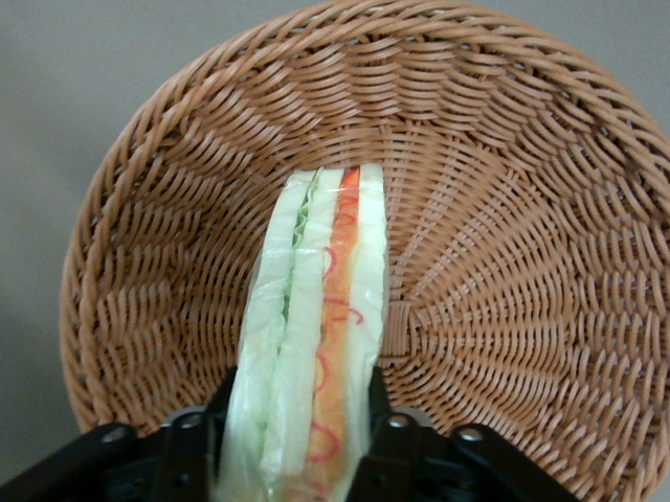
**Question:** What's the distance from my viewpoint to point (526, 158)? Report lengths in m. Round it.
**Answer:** 0.20m

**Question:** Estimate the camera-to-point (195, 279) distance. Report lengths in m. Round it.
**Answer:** 0.22m

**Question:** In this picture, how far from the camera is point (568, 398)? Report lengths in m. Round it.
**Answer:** 0.22m

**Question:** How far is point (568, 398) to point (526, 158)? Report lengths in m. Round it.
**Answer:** 0.13m

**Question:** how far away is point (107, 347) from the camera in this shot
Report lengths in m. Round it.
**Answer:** 0.19m

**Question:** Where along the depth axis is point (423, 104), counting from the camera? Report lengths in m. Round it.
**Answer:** 0.19m

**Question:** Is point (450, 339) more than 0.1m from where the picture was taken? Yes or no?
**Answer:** Yes

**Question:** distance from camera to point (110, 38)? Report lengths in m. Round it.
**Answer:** 0.21m

